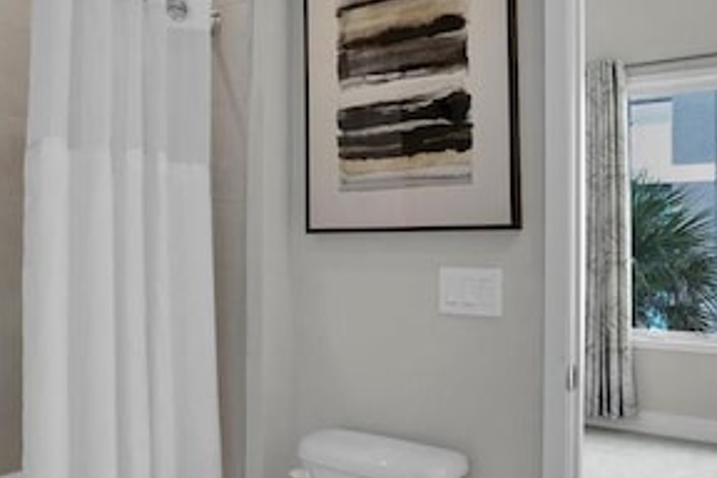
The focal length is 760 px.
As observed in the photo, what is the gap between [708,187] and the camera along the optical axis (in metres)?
4.89

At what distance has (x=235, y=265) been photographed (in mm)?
2125

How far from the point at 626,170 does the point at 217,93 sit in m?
3.28

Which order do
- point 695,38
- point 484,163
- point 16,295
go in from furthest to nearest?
point 695,38
point 16,295
point 484,163

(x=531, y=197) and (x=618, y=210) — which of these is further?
(x=618, y=210)

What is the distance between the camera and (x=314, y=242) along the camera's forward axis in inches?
84.0

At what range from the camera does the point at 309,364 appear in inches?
84.0

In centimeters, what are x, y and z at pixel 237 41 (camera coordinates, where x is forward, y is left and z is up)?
(212, 35, 56)

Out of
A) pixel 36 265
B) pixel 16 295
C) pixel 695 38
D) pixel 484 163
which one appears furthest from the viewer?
pixel 695 38

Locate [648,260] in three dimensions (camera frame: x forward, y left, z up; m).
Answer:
(5.03, -1.83, -0.14)

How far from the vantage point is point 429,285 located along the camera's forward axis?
195 centimetres

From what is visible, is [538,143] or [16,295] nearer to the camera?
[538,143]

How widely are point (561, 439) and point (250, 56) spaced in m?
1.27

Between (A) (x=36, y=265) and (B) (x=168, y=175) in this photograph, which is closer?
(A) (x=36, y=265)

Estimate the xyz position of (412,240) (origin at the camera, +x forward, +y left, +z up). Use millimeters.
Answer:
(1983, -131, -4)

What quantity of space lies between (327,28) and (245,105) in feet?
1.02

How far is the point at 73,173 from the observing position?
168 cm

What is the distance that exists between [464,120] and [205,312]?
0.82 metres

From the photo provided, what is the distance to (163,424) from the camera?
1826mm

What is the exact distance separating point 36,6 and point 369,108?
0.86m

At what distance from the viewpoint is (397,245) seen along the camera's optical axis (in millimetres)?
2004

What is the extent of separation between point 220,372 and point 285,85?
2.77ft

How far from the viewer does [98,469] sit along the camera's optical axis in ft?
5.45
